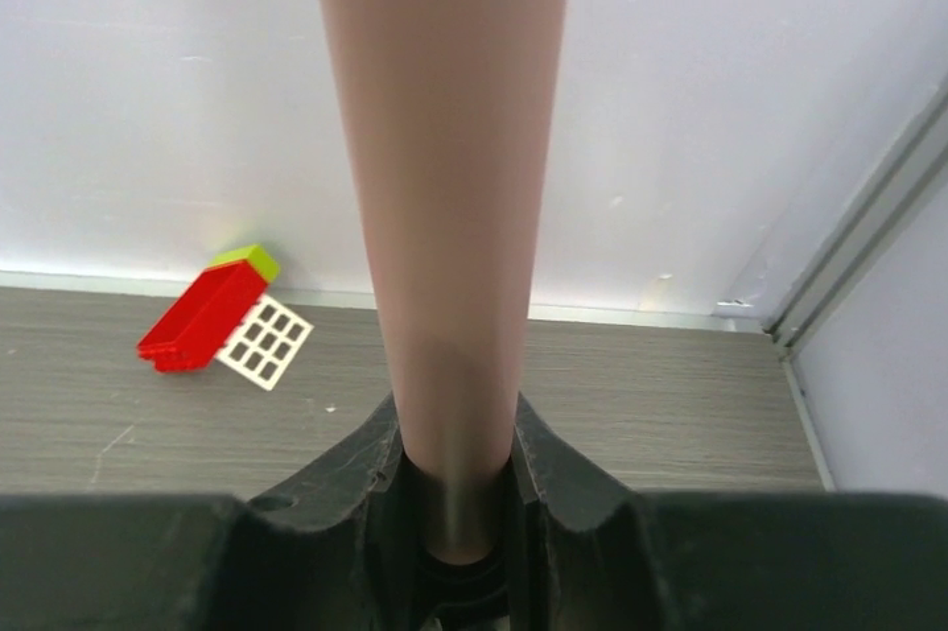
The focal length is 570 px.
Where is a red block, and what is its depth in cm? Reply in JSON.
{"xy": [181, 343], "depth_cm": 43.1}
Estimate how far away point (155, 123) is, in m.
0.423
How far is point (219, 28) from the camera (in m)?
0.367
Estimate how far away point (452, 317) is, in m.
0.073
